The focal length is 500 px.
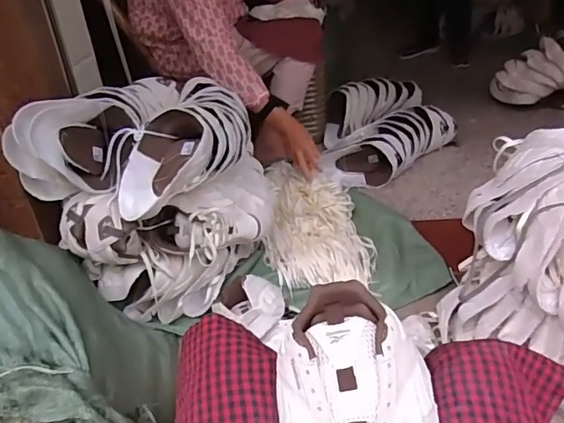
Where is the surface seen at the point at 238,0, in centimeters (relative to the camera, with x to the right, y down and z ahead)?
(-12.3, -60.3, 143.4)

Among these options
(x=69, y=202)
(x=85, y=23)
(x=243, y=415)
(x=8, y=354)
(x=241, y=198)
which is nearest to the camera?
(x=243, y=415)

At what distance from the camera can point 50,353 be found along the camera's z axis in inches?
28.26

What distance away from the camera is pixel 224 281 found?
1.053 meters

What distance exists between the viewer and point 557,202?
2.362ft

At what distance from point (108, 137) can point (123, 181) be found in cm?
9.1

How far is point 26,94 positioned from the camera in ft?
3.364

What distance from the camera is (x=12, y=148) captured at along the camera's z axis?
0.844 meters

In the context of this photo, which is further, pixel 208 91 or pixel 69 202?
pixel 208 91

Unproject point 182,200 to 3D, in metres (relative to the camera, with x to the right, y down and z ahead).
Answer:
(-0.182, -0.021, 0.914)

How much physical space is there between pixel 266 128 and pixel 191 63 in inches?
11.31

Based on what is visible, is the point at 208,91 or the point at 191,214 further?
the point at 208,91

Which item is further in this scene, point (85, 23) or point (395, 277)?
point (85, 23)

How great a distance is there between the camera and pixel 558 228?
27.20 inches

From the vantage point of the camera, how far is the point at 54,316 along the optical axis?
746mm

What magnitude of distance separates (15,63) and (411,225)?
36.20 inches

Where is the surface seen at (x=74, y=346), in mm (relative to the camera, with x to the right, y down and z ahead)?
(-294, 191, 712)

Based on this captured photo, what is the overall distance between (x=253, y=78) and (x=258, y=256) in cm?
44.9

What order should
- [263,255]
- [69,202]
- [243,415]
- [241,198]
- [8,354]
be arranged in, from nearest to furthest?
[243,415] < [8,354] < [69,202] < [241,198] < [263,255]

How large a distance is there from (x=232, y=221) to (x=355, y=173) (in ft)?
1.800

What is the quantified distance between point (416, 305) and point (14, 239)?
773mm

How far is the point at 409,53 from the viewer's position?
258.3cm

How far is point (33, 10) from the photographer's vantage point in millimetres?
1022
